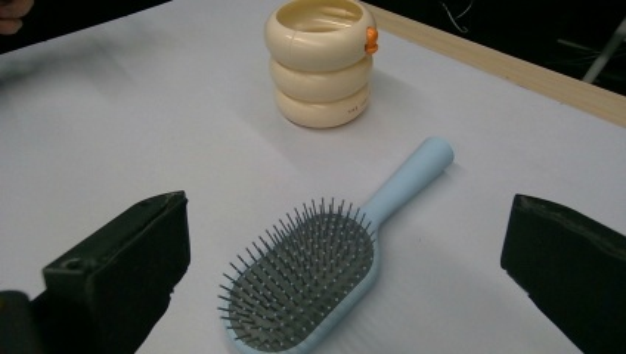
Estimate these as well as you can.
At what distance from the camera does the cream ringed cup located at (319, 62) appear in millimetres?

273

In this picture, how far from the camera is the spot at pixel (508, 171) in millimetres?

283

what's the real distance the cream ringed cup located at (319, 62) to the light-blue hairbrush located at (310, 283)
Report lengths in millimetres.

179

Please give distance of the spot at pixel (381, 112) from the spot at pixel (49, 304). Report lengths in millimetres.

325

